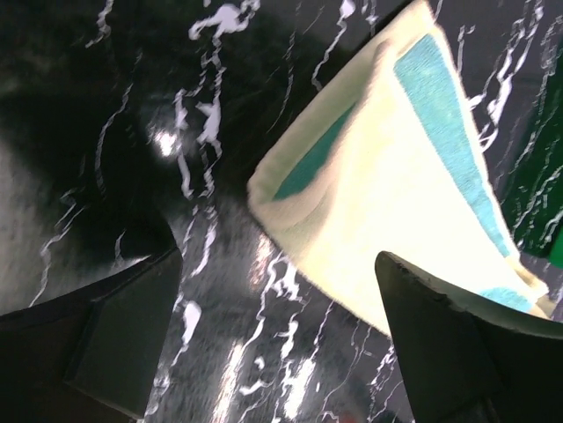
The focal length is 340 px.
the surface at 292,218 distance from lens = 16 cm
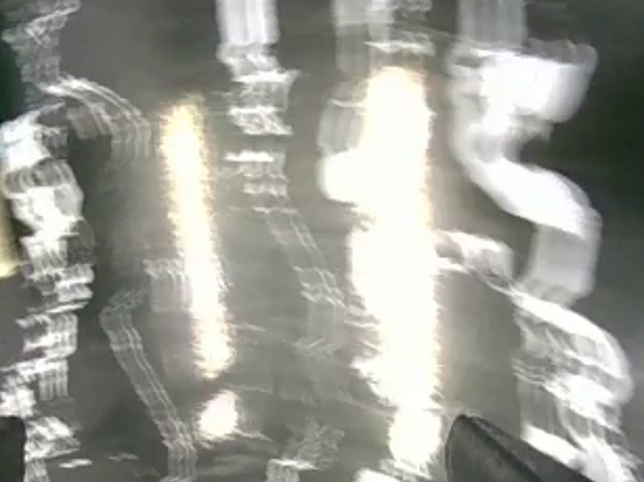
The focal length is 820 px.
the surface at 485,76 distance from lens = 21 cm
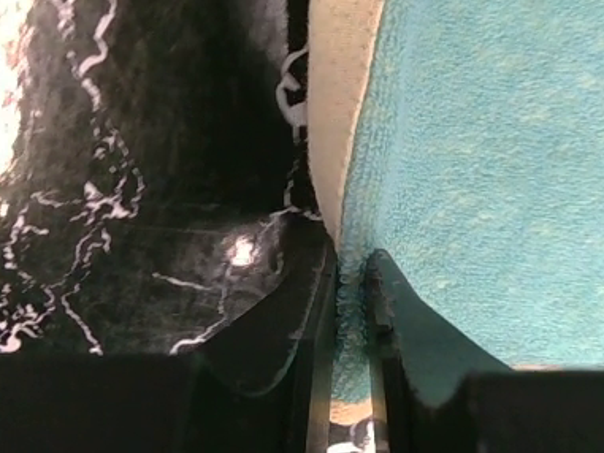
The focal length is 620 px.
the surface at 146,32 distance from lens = 14 cm
